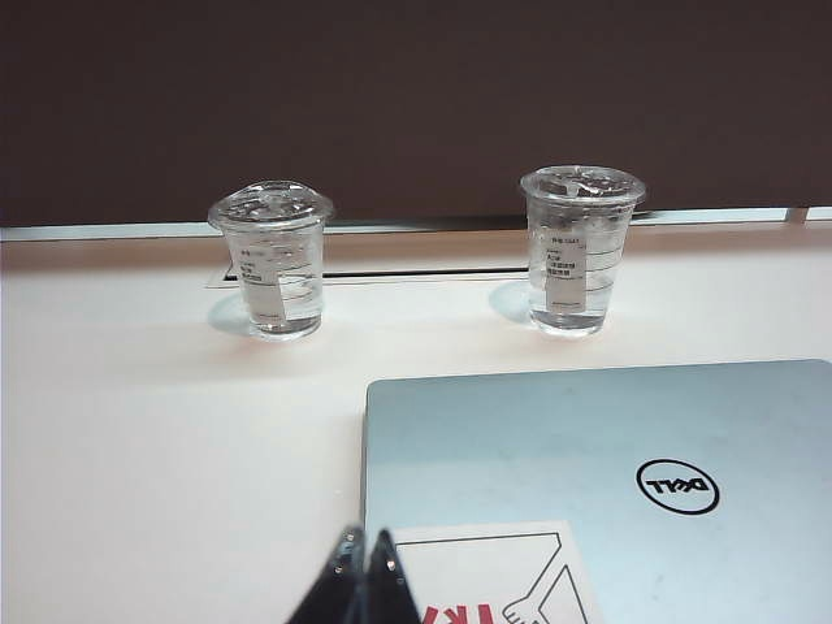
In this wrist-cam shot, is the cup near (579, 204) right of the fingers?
yes
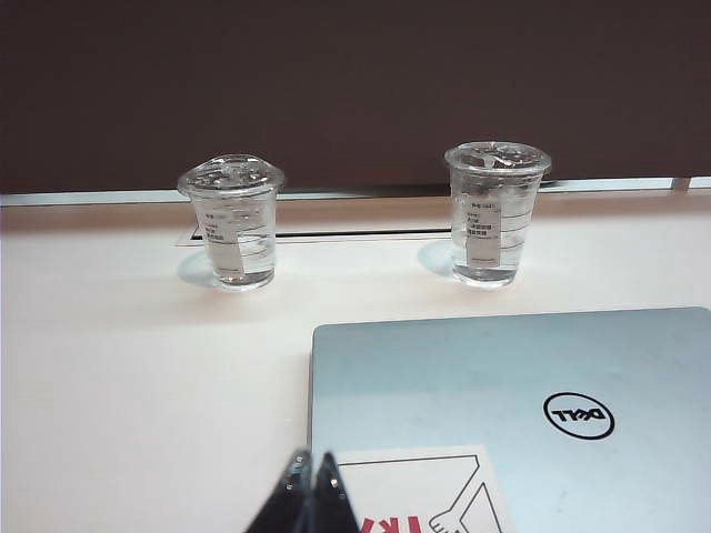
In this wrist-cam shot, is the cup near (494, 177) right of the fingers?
yes
